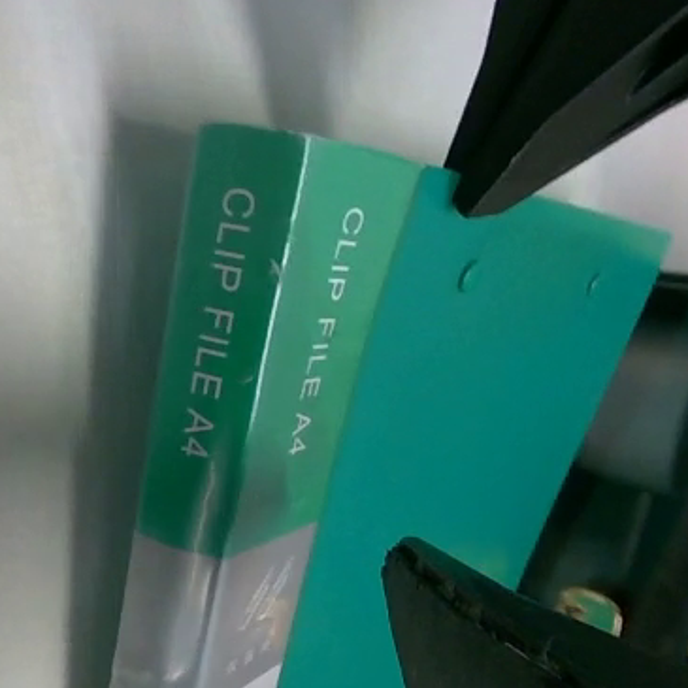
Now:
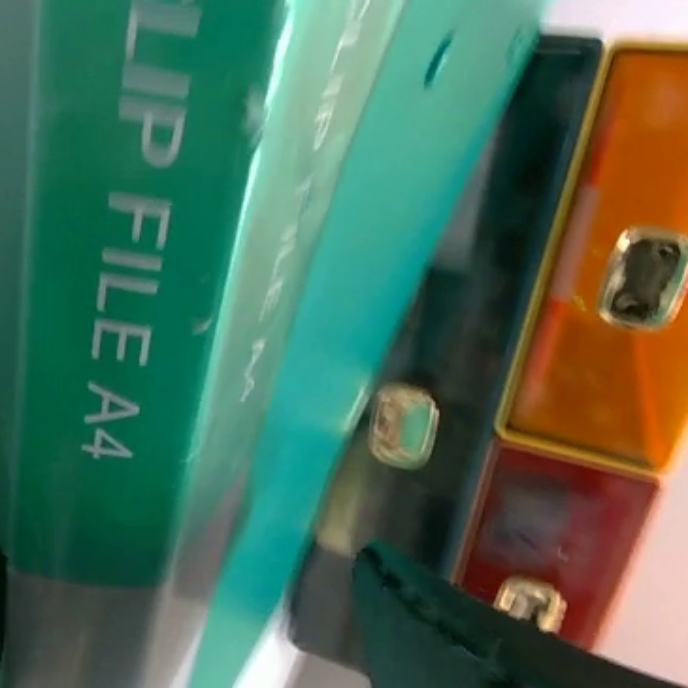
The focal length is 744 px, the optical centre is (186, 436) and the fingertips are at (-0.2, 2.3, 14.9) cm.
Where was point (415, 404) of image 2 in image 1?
[602, 612]
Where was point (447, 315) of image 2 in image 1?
[644, 531]
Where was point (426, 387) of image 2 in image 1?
[616, 599]
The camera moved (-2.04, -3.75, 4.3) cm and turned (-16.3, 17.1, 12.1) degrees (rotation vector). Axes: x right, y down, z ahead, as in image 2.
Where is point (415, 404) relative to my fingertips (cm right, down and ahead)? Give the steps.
In image 1: (602, 612)
Lens distortion: small
With the camera's turn undone = (602, 612) rotated by (16.3, -17.1, -12.1) degrees = (346, 332)
Shift in y = 332 - 404 = -72 px
Pixels from centre = 332 - 436 = -104 px
Depth = (focal length · move down - pixels from centre · move ahead) / shift = (744 · (-3.75) - (-104) · 4.3) / (-72) = (-2790 - (-447.2)) / (-72) = -2342.8 / (-72) = 32.5 cm
Right of the camera = (x - centre x) · depth / focal length = (415 - 186) · 32.5 / 744 = 10.0 cm
Down from the camera = (y - centre y) · depth / focal length = (404 - 436) · 32.5 / 744 = -1.4 cm
Offset = (right, down, depth) - fingertips = (10.0, -1.4, 32.5) - (-0.2, 2.3, 14.9) = (10.2, -3.7, 17.6) cm
Between the fingers? no
